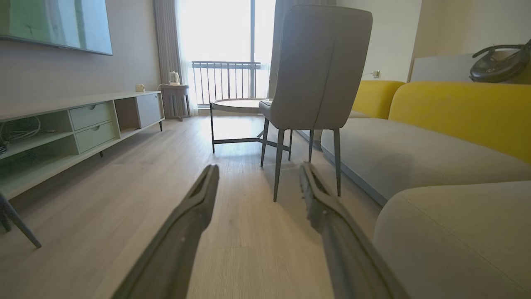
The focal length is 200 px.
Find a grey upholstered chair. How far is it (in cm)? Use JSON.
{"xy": [320, 62], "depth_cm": 90.2}
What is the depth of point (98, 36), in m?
1.953
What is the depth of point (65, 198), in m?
1.141
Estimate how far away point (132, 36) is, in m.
2.713
